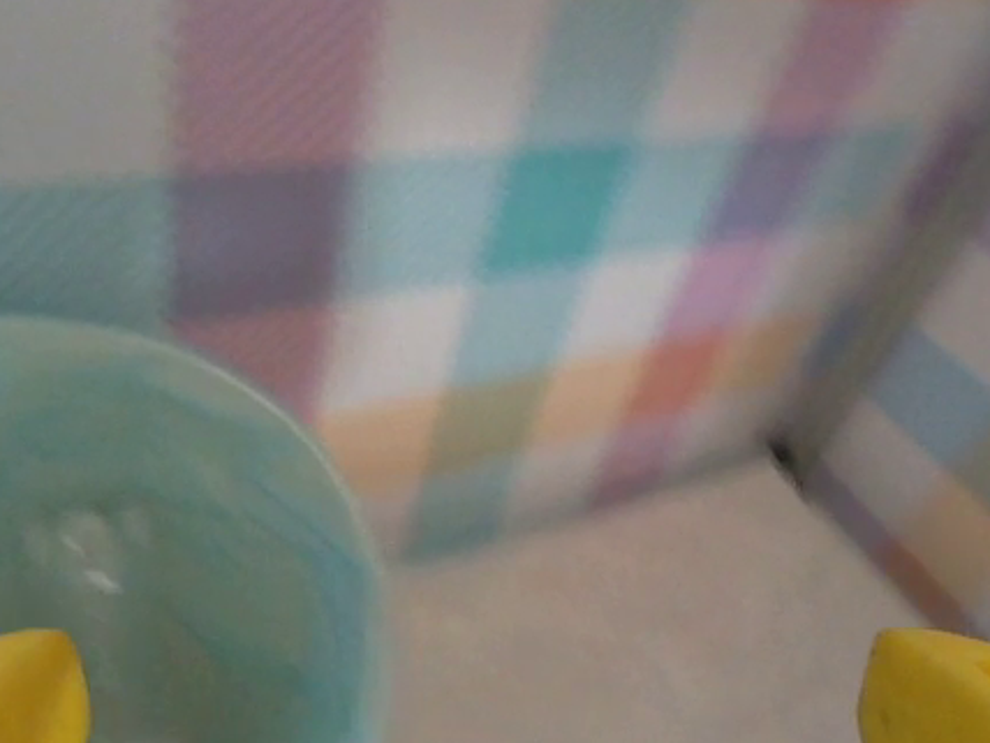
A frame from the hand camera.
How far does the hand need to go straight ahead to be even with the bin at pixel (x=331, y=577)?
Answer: The bin at pixel (x=331, y=577): 18.5 cm.
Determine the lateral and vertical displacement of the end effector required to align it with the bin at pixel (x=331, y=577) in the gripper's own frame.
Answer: Move the gripper 4.8 cm to the left and 14.7 cm down.
